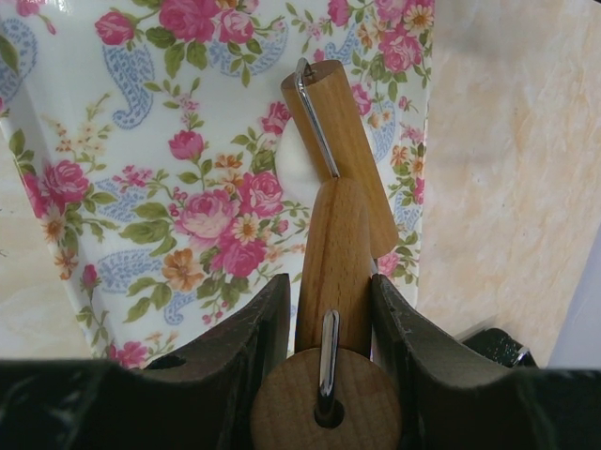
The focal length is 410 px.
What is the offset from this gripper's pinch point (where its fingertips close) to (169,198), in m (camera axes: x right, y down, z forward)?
(-0.074, -0.035, 0.055)

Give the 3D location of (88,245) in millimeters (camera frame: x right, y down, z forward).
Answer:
(-96, 9, 195)

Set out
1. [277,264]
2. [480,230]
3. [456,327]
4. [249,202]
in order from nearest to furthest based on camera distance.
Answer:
[249,202] → [277,264] → [480,230] → [456,327]

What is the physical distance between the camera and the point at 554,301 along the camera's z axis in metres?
0.504

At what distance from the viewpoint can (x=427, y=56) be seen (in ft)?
0.832

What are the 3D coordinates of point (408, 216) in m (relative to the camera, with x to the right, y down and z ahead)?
(0.078, -0.006, 0.286)

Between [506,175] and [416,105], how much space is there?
14.9 cm

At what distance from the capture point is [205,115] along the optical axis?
198 mm

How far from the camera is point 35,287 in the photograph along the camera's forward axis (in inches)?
7.56

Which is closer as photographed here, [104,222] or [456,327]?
[104,222]

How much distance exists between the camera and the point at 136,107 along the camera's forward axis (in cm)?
18.3

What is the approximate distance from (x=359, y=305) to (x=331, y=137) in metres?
0.084

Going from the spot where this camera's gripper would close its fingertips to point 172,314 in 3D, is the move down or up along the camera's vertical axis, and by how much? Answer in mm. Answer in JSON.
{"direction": "down", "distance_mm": 27}

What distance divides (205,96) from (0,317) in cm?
13.3

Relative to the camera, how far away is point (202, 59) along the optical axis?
18.9 centimetres

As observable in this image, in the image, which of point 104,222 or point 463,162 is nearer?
point 104,222

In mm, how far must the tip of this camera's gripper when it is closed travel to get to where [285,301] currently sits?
20

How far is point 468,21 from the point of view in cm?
26.3

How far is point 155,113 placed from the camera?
0.616 feet

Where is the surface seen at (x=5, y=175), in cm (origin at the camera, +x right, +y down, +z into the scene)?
(-11.7, -2.0, 17.3)

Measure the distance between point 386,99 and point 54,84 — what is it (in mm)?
172

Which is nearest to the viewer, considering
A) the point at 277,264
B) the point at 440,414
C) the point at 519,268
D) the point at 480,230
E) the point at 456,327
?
the point at 440,414

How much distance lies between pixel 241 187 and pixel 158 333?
0.299 ft

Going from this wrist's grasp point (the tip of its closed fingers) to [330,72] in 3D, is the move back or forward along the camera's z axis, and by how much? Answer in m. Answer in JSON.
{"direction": "forward", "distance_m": 0.025}

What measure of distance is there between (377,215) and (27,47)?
0.511ft

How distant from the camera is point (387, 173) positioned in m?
0.272

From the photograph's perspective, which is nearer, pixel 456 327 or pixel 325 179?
pixel 325 179
